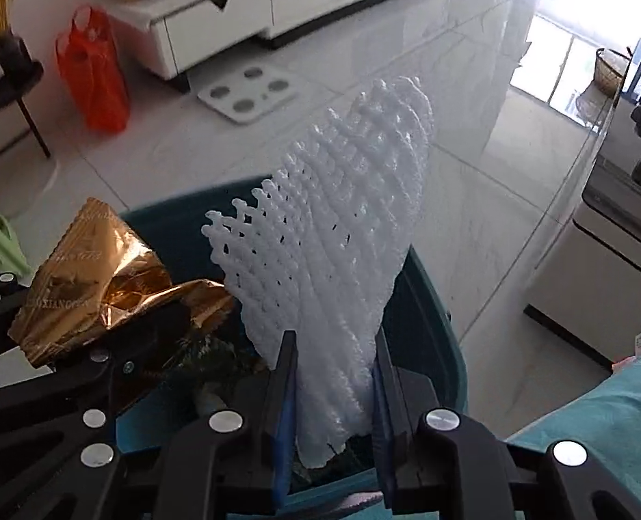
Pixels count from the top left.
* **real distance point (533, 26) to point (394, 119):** 2.40 metres
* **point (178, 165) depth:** 1.20 metres
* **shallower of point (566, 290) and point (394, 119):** Point (394, 119)
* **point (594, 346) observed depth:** 0.78 metres
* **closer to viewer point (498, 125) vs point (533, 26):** Point (498, 125)
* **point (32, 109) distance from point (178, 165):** 0.73 metres
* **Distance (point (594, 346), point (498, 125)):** 0.86 metres
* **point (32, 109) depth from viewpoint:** 1.25 metres
